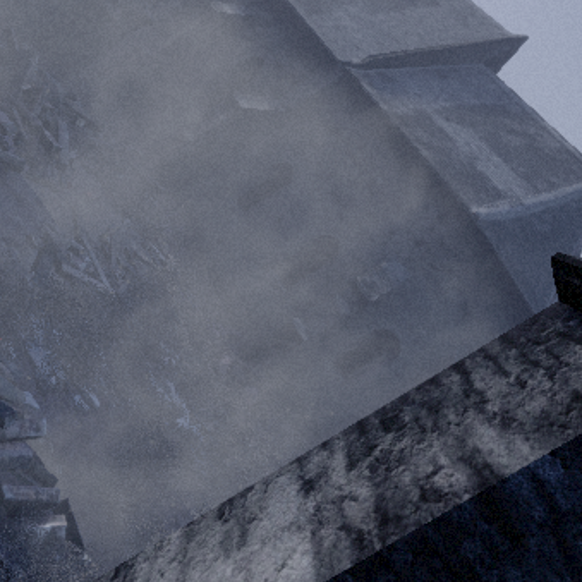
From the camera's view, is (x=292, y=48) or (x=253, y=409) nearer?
(x=253, y=409)

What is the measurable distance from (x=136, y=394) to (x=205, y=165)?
9931 mm

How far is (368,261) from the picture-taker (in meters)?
14.8

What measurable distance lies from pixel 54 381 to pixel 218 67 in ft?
45.8

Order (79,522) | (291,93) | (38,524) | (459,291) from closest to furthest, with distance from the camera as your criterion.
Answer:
(38,524) → (79,522) → (459,291) → (291,93)

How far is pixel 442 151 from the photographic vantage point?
602 inches

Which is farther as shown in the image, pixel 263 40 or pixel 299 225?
pixel 263 40

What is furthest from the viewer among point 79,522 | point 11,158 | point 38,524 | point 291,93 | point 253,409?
point 291,93

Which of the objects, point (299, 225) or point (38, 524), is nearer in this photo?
point (38, 524)

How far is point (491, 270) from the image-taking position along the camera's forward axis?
582 inches

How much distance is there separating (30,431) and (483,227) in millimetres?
11392

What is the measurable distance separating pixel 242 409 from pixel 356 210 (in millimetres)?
6221

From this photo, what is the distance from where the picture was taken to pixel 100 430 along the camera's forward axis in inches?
305

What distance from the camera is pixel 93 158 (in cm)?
1298

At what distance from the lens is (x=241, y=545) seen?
6.18 ft

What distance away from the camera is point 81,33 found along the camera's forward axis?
1330 cm

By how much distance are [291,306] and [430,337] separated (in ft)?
12.3

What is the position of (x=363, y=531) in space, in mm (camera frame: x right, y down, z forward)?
(188, 644, 1630)

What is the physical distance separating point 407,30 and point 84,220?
13427mm

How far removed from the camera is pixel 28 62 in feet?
36.0

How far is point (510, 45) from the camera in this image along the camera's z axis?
19411 mm

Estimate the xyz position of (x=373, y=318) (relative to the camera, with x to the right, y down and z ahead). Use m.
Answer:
(2.12, 0.63, 15.02)

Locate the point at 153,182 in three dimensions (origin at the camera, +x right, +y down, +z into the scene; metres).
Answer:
(-4.10, -3.25, 15.74)
